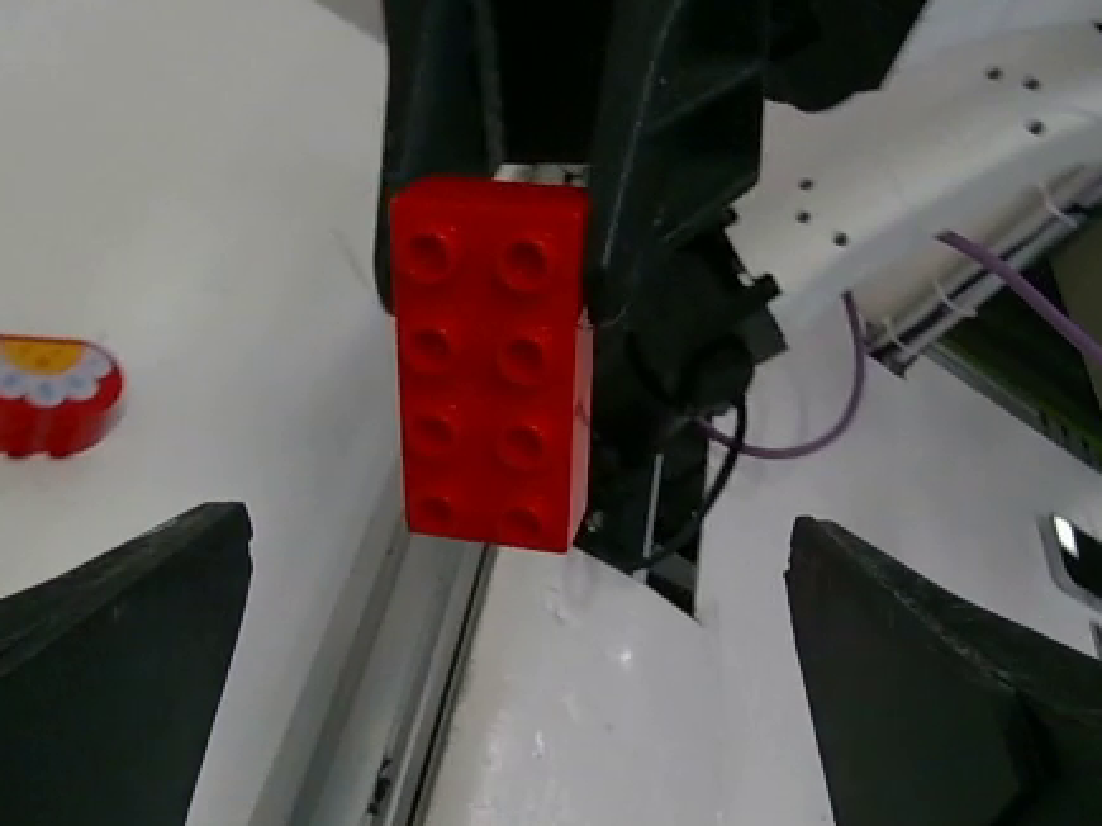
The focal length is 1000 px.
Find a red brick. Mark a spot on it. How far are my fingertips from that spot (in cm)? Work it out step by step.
Where the fingertips would meet: at (511, 536), depth: about 14.9 cm
Red brick: at (490, 363), depth: about 17.2 cm
Forward = object depth - fingertip depth = 17.2 - 14.9 = 2.3 cm
Right of the fingertips: about -0.5 cm
Down from the fingertips: about -2.7 cm
Total distance = sqrt(forward^2 + right^2 + down^2) = sqrt(2.3^2 + (-0.5)^2 + (-2.7)^2) = 3.6 cm
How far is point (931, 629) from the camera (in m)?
0.097
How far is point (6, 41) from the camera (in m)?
0.538
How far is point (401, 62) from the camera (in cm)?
18.4
